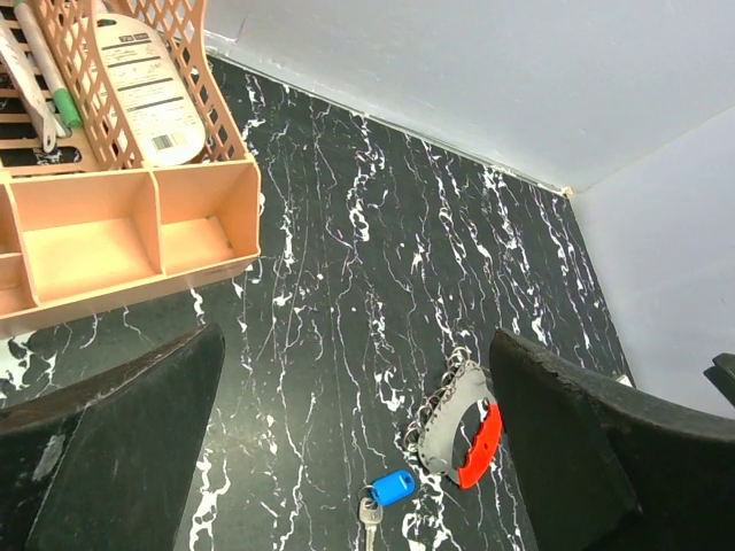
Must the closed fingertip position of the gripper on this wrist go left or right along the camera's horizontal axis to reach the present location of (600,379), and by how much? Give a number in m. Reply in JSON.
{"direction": "right", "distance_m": 0.054}

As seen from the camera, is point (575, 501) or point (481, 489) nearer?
point (575, 501)

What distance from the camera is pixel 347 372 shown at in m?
0.43

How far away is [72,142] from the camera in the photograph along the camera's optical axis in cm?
36.2

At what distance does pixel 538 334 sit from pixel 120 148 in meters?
0.57

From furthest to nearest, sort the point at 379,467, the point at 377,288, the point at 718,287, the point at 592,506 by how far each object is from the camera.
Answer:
the point at 718,287
the point at 377,288
the point at 379,467
the point at 592,506

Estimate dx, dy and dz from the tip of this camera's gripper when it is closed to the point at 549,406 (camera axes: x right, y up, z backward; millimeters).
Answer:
(45, -10, 48)

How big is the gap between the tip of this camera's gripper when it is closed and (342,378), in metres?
0.29

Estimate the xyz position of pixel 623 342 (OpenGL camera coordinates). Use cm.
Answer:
(46.5, -11.3, -78.8)

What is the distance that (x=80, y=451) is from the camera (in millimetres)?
74

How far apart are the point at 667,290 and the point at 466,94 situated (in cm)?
49.3

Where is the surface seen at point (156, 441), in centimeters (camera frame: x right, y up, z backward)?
(-4.6, -3.7, -10.1)

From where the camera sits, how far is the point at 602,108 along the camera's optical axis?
714 mm

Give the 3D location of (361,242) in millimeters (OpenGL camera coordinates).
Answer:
(2, 41, -516)

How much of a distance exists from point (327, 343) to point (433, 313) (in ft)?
0.52

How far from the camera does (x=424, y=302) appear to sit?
0.54m

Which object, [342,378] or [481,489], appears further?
[481,489]

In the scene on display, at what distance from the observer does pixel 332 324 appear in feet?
1.47

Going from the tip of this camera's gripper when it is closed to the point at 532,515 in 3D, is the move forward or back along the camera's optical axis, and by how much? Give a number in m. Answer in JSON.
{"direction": "back", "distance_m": 0.038}

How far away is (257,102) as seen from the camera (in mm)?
513

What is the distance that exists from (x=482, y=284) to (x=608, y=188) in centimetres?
46.8

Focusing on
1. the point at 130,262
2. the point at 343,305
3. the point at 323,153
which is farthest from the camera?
the point at 323,153

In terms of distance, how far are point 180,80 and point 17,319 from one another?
0.790ft

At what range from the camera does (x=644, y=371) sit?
776 mm

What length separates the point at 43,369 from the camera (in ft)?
0.98

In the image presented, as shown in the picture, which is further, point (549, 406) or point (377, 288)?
point (377, 288)

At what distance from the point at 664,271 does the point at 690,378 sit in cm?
18.4
